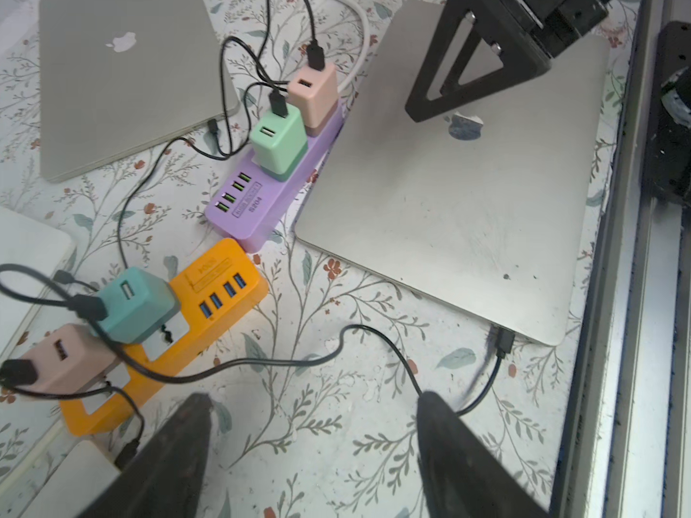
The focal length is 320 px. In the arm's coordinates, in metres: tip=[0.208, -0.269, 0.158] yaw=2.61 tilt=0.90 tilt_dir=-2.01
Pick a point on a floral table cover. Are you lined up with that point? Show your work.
Floral table cover: pixel (313, 440)
Spot straight below the gripper: (348, 392)
Error right in the image ≈ -0.025 m
Error up in the image ≈ -0.029 m
Image right, in the arm's axes = (cos(yaw), sin(yaw)) = (cos(2.61), sin(2.61)) = (-0.862, 0.507)
Image up, in the arm's axes = (-sin(yaw), cos(yaw)) = (-0.507, -0.862)
Move = error right × image right + error up × image up = -0.025 × (-0.862, 0.507) + (-0.029) × (-0.507, -0.862) = (0.036, 0.012) m
Target = tip + move = (0.208, -0.269) + (0.036, 0.012) = (0.244, -0.257) m
Distance to move = √(0.036² + 0.012²) = 0.038 m
Lined up (within 0.02 m)? 0.038 ≥ 0.02, so no
